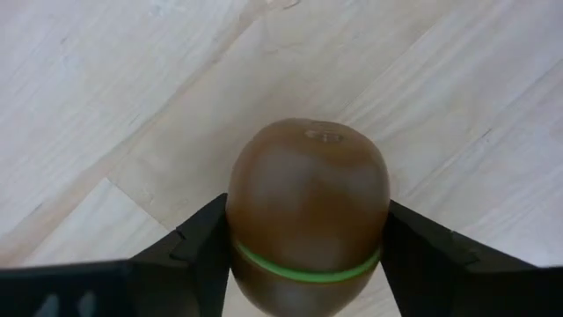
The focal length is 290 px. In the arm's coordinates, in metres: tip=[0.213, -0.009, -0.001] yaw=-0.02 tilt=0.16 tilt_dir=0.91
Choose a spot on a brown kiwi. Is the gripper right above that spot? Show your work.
Brown kiwi: pixel (307, 224)
Going straight down, the gripper lands at: (309, 211)
Error right in the picture ≈ -0.006 m
Error up in the picture ≈ 0.010 m, after correcting for the viewing angle (in raw pixels, the point is below the landing spot)
Picture right, in the arm's axes = (cos(yaw), sin(yaw)) = (cos(-0.02), sin(-0.02)) = (1.000, -0.020)
Picture up, in the arm's axes = (-sin(yaw), cos(yaw)) = (0.020, 1.000)
Move = error right × picture right + error up × picture up = -0.006 × (1.000, -0.020) + 0.010 × (0.020, 1.000) = (-0.006, 0.010) m
Goal = tip + move = (0.213, -0.009) + (-0.006, 0.010) = (0.207, 0.001) m
Length of the move = √((-0.006)² + 0.010²) = 0.012 m
Lined up (within 0.02 m)? 0.012 < 0.02, so yes
